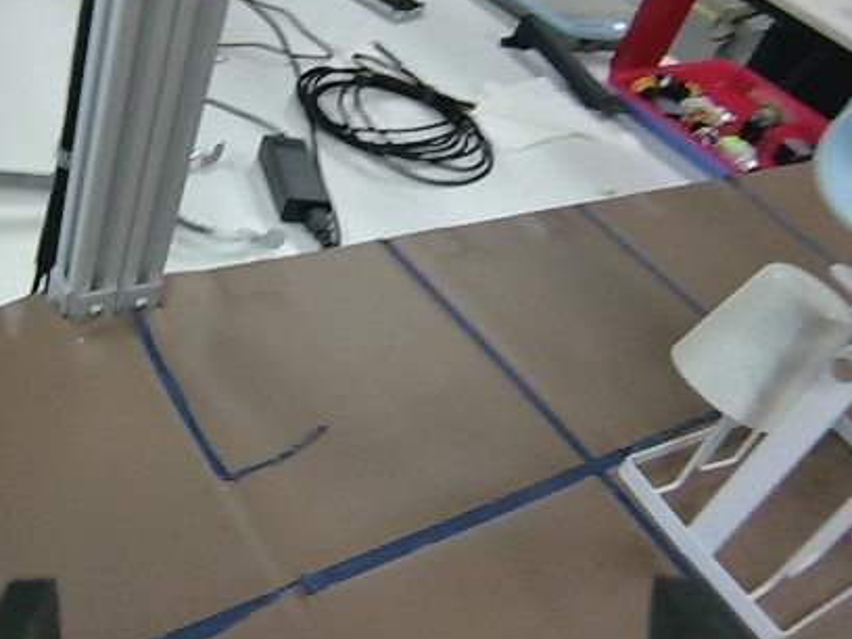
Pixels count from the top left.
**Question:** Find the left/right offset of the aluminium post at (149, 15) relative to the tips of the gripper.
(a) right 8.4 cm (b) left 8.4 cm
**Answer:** b

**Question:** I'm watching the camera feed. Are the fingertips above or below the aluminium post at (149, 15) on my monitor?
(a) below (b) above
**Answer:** a

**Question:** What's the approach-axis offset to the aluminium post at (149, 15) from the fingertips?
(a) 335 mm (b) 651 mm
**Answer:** a

